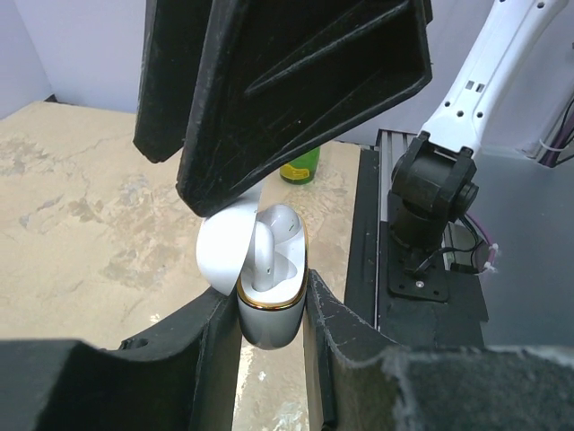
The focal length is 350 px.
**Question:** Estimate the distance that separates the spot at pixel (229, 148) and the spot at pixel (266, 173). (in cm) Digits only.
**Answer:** 1.5

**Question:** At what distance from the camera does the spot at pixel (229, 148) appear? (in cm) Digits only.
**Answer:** 9.6

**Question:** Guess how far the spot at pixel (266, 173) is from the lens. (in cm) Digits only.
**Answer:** 10.6

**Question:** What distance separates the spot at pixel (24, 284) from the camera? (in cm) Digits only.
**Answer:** 40.8

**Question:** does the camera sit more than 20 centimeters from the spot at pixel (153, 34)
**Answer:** no

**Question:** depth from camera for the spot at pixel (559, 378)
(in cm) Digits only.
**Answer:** 3.1

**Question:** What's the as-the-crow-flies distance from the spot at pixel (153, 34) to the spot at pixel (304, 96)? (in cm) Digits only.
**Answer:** 6.1

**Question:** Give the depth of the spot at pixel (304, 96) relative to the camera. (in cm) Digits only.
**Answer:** 10.2

